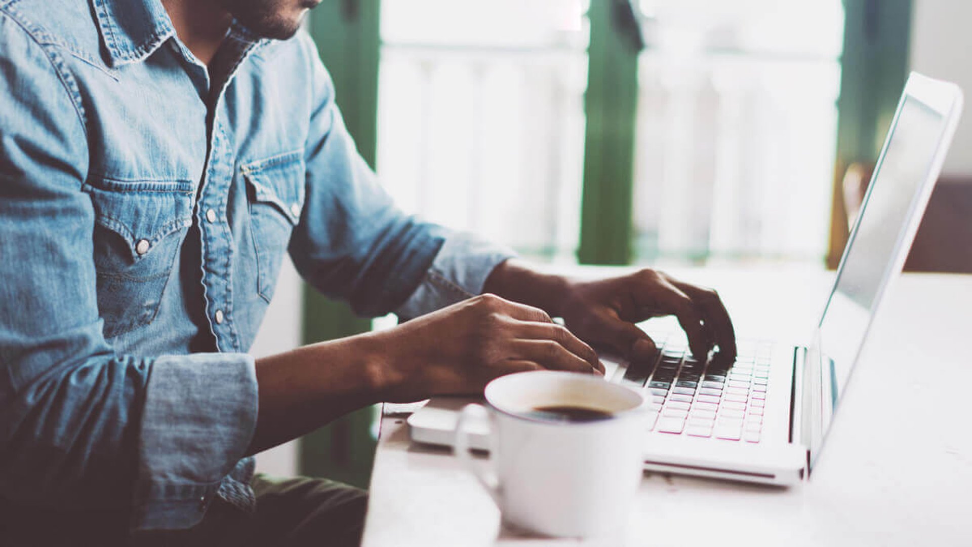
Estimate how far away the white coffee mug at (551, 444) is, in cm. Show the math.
Endpoints: (454, 451), (644, 451)
Actual span ≈ 10.8 cm
Span in the image = 644 - 454 = 190 px
Focal length ≈ 880 px
Distance = focal length × actual span / span in the image = 880 × 10.8 / 190 = 50.0 cm
